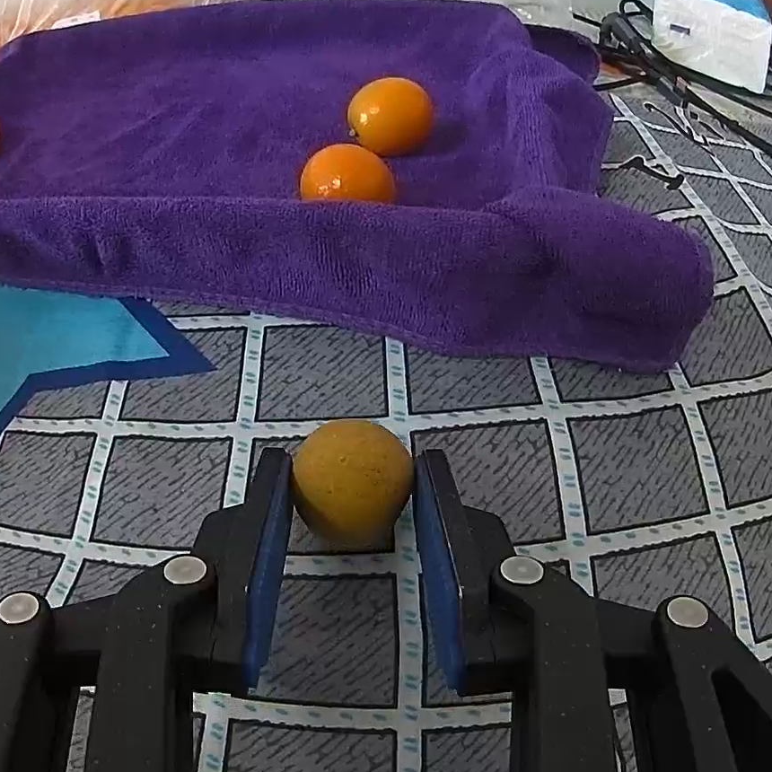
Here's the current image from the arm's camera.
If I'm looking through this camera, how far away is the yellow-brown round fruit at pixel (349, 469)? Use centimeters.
About 10.8 centimeters
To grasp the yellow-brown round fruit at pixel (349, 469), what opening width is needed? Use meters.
About 0.025 meters
